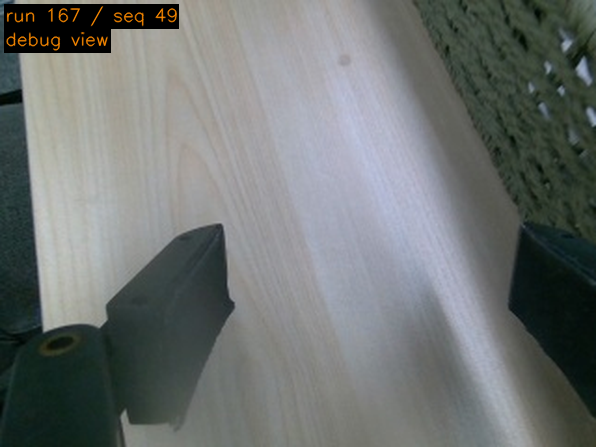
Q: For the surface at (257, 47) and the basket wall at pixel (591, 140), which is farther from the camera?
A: The surface at (257, 47).
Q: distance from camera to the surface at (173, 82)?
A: Approximately 19.4 centimetres.
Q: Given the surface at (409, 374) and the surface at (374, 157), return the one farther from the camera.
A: The surface at (374, 157).
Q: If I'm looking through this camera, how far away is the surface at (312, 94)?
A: Approximately 18.1 centimetres.
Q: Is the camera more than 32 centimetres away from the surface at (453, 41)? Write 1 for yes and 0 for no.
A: 0
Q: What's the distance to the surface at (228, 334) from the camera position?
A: Approximately 15.5 centimetres.
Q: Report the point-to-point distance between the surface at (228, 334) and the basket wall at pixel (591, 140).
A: Approximately 13.4 centimetres.
